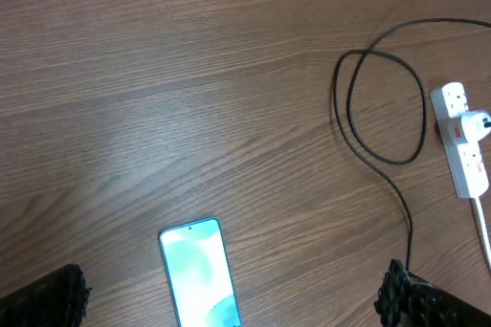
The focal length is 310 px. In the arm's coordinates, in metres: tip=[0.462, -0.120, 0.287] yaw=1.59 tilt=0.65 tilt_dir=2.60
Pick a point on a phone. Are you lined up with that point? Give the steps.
Phone: at (194, 254)
Spot straight below the gripper: (145, 218)
Gap right in the image ~ 0.059 m
Gap up in the image ~ -0.043 m
Image right, in the arm's axes = (cos(yaw), sin(yaw)) = (cos(1.59), sin(1.59)) = (-0.019, 1.000)
Image up, in the arm's axes = (-sin(yaw), cos(yaw)) = (-1.000, -0.019)
Move = gap right * image right + gap up * image up = 0.059 * (-0.019, 1.000) + (-0.043) * (-1.000, -0.019) = (0.042, 0.060) m
New position = tip + move = (0.462, -0.120) + (0.042, 0.060) = (0.504, -0.060) m
Distance to move = sqrt(0.042**2 + 0.060**2) = 0.073 m
Lined up (within 0.02 m)? 0.073 >= 0.02, so no
